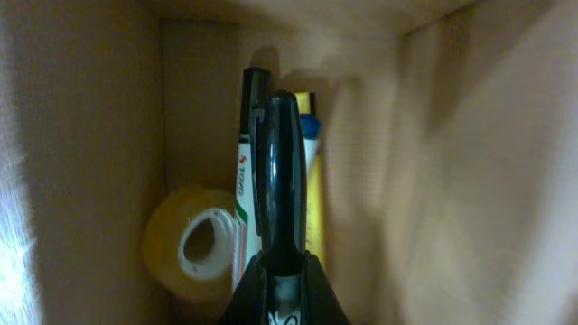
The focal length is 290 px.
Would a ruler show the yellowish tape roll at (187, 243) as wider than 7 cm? No.
